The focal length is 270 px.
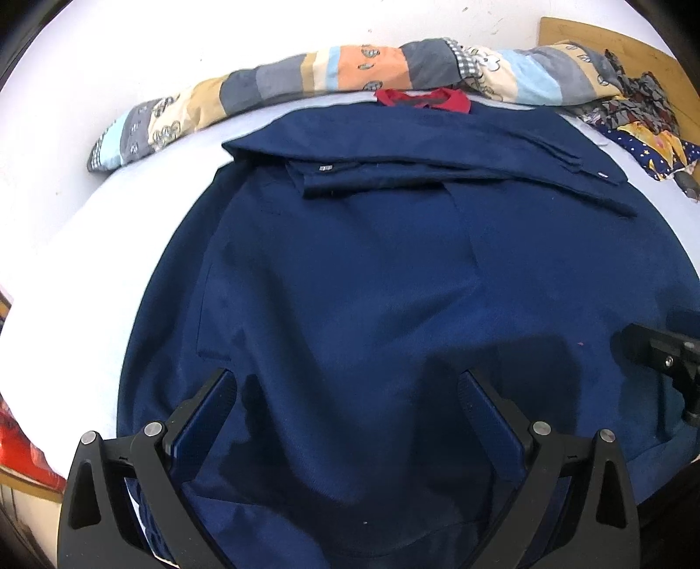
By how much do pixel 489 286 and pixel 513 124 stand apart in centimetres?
32.8

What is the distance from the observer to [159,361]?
0.12m

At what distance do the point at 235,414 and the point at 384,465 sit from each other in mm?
68

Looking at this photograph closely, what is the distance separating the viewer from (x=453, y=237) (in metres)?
0.15

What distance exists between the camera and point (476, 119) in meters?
0.27

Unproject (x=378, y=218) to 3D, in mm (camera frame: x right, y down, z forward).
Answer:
(20, -48, 170)

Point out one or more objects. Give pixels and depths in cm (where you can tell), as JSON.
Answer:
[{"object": "large jacket", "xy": [371, 285], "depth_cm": 13.8}, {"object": "pale blue bed", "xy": [65, 262]}, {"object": "long patchwork bolster", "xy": [306, 83], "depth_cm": 47.9}, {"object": "red collar", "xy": [424, 99], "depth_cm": 38.1}]

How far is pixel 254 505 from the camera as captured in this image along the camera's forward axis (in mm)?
83

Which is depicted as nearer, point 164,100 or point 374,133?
point 374,133

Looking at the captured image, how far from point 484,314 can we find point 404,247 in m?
0.06

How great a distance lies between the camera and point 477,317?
117mm

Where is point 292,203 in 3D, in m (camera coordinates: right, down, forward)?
(-0.041, -0.067, 0.191)

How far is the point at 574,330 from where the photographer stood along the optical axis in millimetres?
101

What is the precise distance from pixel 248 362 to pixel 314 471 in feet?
0.19

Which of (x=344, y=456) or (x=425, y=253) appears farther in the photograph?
(x=425, y=253)

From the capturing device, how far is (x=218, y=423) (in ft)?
0.28

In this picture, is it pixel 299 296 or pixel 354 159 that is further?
pixel 354 159

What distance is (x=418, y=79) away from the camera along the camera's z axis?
456mm
